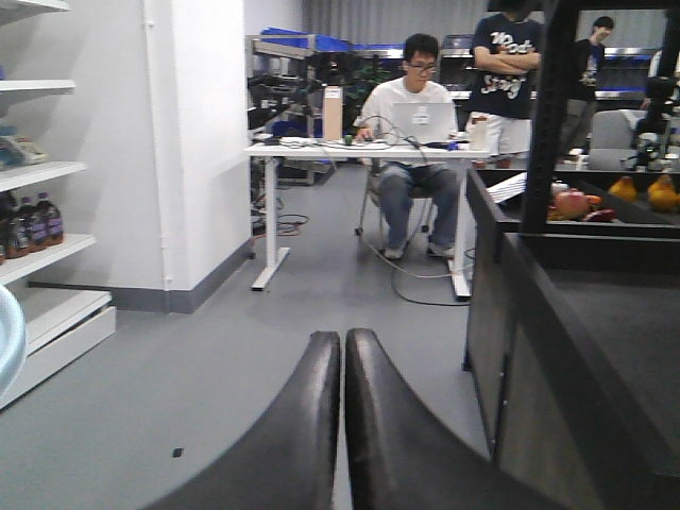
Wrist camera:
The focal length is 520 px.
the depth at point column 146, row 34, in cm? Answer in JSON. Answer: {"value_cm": 213.8}
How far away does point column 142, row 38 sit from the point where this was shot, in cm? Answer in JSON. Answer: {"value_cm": 214.4}
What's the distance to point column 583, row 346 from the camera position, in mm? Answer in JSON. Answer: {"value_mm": 617}
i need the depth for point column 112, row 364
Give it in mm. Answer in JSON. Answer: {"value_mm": 2031}
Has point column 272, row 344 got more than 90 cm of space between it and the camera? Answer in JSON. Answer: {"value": true}
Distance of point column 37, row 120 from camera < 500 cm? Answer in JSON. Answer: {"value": true}
